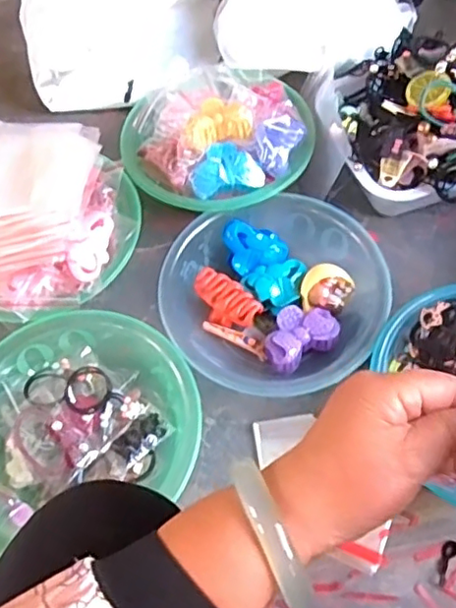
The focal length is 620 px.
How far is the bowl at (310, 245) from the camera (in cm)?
67.6
